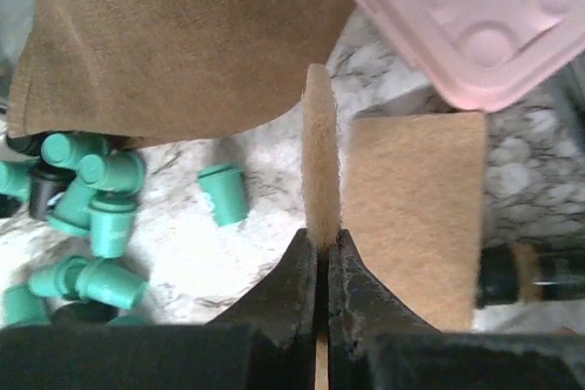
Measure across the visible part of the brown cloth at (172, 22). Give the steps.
True span ≈ 19.3 cm
Opposite edges: (34, 22), (344, 22)
Span in the image = 344 - 34 = 310 px
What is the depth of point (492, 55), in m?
0.268
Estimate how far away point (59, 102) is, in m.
0.284
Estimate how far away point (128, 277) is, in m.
0.353
